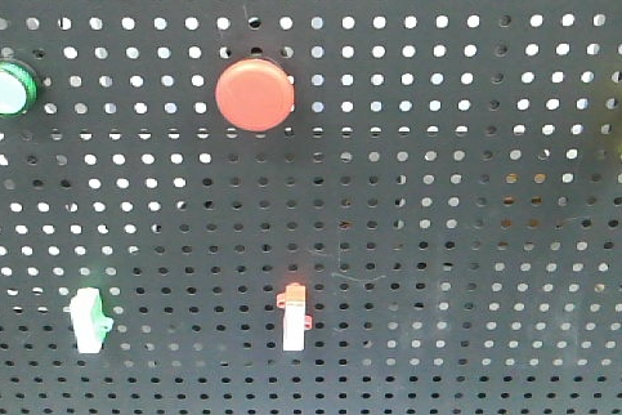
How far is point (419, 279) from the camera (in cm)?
39.4
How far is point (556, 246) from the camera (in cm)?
38.4
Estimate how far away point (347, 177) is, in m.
0.361
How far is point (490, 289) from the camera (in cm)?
40.0
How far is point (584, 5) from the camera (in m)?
0.318
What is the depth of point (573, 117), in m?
0.348
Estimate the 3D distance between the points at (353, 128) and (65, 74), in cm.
15.5
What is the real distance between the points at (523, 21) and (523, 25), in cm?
0.2
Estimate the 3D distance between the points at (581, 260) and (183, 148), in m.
0.249
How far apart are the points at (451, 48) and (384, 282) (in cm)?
15.7
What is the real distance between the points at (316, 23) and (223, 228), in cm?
13.7
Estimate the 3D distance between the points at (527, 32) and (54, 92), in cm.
24.9
